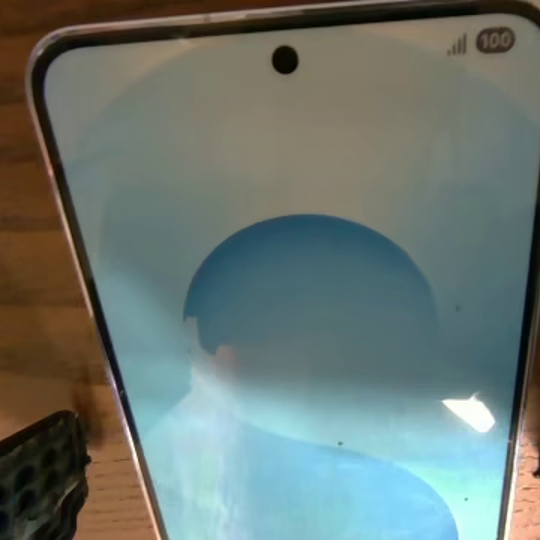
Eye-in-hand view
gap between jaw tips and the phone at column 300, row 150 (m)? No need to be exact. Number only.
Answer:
0.06
